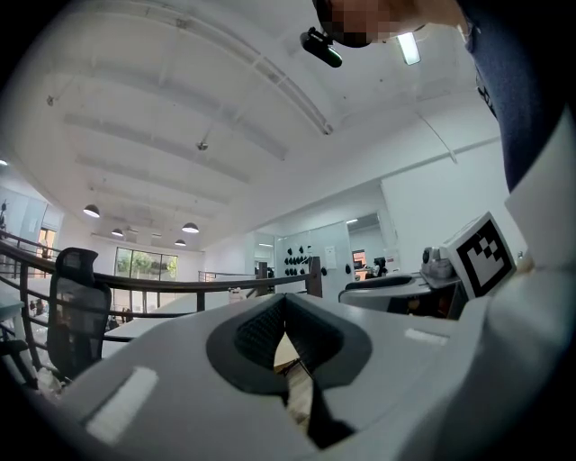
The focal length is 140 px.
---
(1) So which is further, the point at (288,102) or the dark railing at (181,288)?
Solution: point at (288,102)
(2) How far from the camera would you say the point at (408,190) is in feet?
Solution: 5
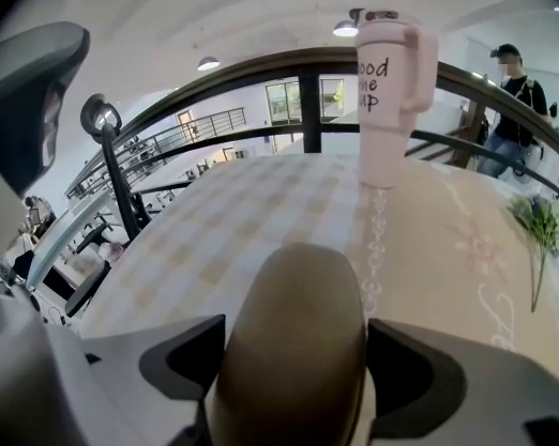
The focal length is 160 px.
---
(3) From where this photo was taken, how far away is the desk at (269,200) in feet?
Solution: 1
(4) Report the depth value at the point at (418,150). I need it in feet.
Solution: 5
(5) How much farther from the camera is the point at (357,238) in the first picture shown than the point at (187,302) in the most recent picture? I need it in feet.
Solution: 17
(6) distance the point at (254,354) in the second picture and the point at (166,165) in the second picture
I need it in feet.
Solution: 19
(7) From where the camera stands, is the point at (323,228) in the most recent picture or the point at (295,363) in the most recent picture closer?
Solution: point at (295,363) in the most recent picture
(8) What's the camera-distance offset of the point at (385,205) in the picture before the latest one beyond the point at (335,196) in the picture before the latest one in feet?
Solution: 3
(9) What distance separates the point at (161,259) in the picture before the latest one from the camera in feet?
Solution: 17
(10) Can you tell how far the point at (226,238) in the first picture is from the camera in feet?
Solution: 16
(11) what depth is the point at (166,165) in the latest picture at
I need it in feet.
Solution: 14
